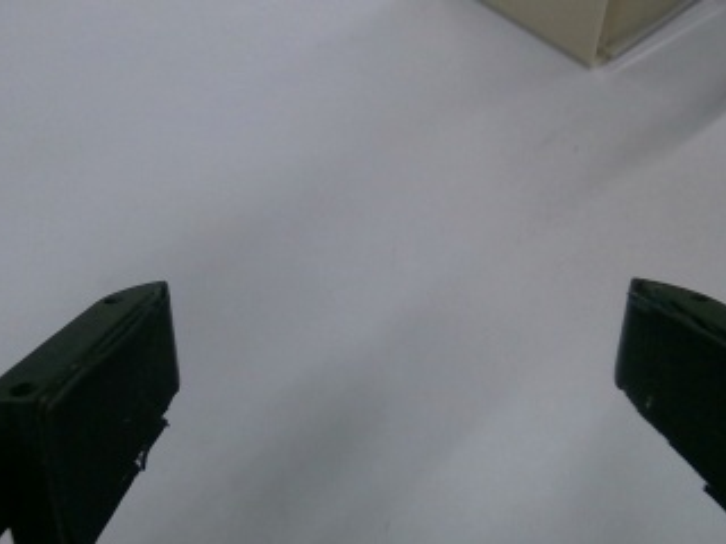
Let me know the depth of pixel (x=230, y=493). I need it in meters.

0.143 meters

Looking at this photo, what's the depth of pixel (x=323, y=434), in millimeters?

155 millimeters

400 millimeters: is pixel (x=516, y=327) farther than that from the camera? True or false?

false

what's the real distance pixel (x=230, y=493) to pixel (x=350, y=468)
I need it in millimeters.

36 millimeters

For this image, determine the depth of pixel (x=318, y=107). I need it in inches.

9.5 inches

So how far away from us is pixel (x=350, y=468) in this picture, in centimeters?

15.0 centimeters

